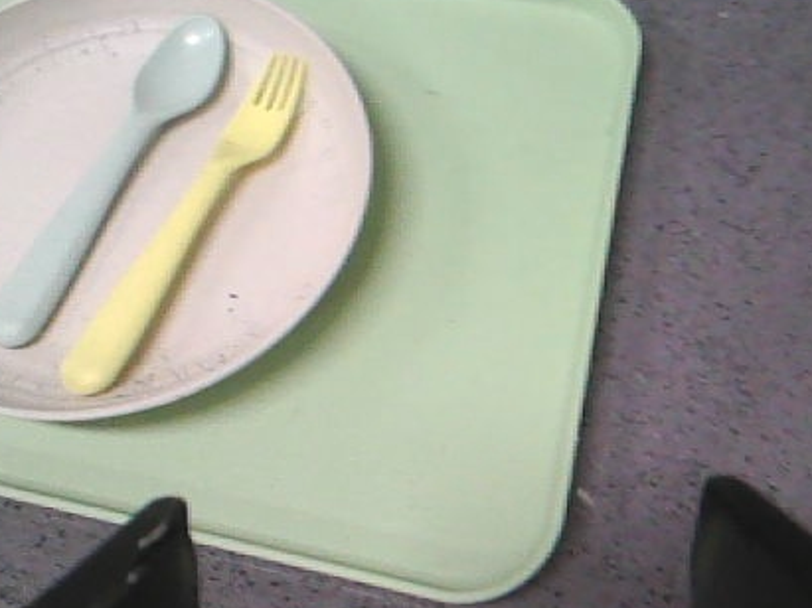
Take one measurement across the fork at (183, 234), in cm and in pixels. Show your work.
Actual span ≈ 15.9 cm
Edges: (74, 392), (303, 62)
Span in the image = √((303 - 74)² + (392 - 62)²) = 402 px
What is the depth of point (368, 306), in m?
0.36
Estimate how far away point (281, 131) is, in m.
0.39
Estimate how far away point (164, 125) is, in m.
0.40
